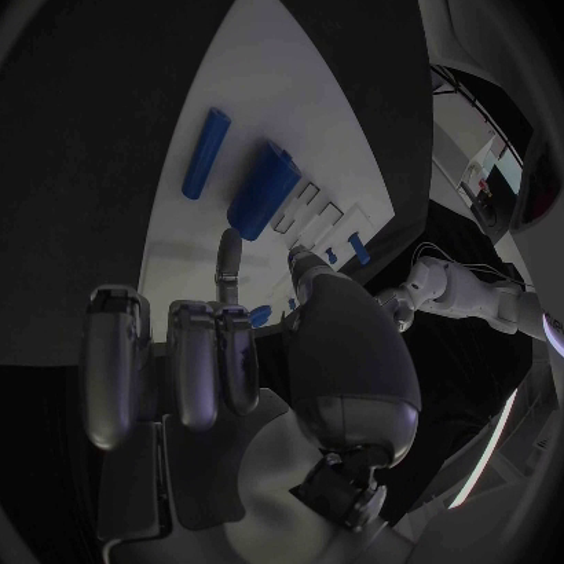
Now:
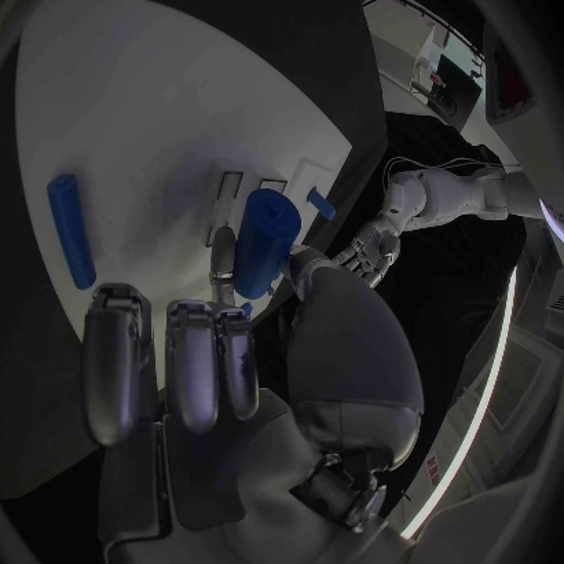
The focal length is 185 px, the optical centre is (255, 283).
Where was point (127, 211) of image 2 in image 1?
[239, 167]
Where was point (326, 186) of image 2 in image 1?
[366, 237]
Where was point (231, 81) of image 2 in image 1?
[334, 124]
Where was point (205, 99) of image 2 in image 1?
[316, 127]
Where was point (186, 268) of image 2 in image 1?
[249, 241]
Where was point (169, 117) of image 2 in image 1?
[293, 124]
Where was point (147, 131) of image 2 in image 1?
[277, 124]
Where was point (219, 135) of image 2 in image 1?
[314, 155]
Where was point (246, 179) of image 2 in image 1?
[319, 197]
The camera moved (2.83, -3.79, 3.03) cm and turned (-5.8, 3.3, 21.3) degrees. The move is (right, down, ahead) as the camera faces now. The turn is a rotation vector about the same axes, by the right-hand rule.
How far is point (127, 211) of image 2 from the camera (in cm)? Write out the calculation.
In image 1: (239, 167)
Lens distortion: too large to triangulate
Depth by eye ~ 8.9 cm
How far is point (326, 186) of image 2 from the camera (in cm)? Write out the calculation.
In image 1: (366, 237)
Lens distortion: too large to triangulate
Depth by eye ~ 28.9 cm
